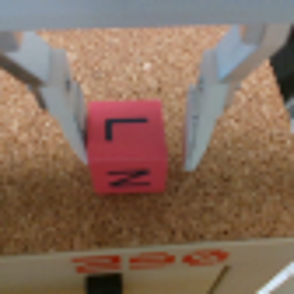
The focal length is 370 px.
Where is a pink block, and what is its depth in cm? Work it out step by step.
Location: (127, 148)
Edge pixels: (127, 103), (127, 190)
Apparent span = 190 - 103 = 87 px
Physical span ≈ 4.4 cm
Distance from the camera = focal length * physical span / apparent span = 370 * 4.4 / 87 = 18.7 cm
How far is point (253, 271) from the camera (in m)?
0.228
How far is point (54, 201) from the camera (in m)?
0.185
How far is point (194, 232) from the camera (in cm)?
17.7
